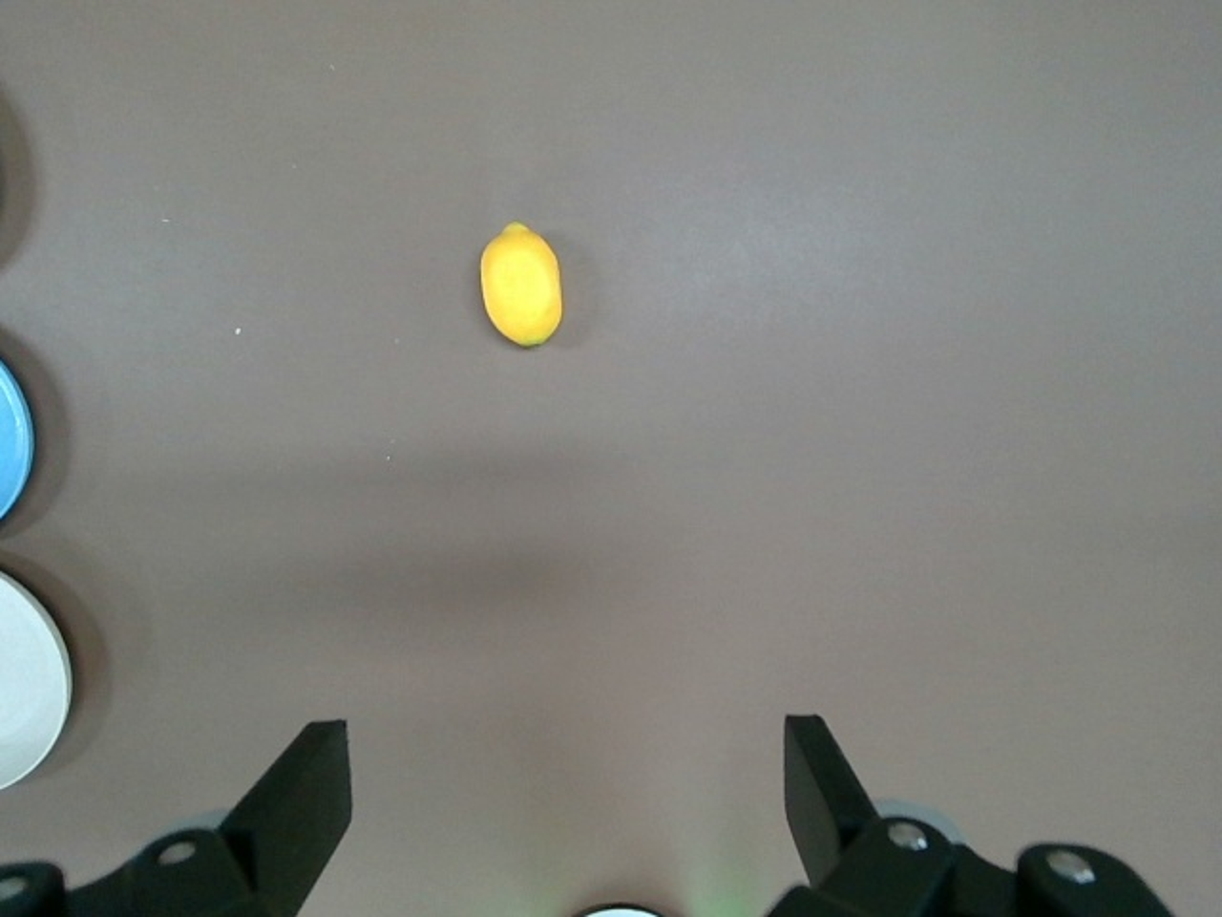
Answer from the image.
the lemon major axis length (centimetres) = 9.3
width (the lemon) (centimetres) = 5.7
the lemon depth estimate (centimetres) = 54.6
